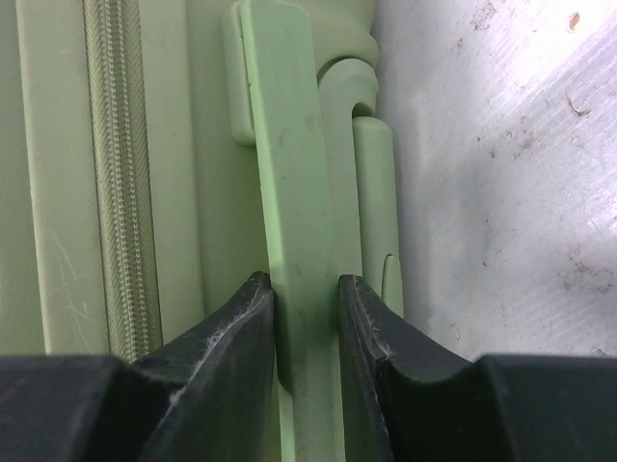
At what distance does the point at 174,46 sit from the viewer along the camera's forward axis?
0.430 feet

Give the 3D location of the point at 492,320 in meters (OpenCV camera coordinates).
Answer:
(0.075, 0.037, 0.170)

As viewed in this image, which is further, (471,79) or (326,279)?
(471,79)

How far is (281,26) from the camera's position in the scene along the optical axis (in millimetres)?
131

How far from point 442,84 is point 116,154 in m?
0.138

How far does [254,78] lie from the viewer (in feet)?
0.409

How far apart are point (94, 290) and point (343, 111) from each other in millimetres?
106

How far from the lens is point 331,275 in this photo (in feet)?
0.429

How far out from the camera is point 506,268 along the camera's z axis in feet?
0.533

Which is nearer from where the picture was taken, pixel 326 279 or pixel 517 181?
pixel 326 279

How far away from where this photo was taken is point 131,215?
118 mm

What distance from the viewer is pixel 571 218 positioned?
0.141 m

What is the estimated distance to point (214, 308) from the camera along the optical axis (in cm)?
13.4

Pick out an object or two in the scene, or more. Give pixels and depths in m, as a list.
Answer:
- green side handle [292, 192]: 0.125 m
- zip [120, 192]: 0.116 m

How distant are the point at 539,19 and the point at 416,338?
128 mm

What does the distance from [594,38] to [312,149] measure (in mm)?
97

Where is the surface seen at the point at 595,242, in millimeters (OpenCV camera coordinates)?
(94, 4, 135)

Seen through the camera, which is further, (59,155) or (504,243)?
(504,243)
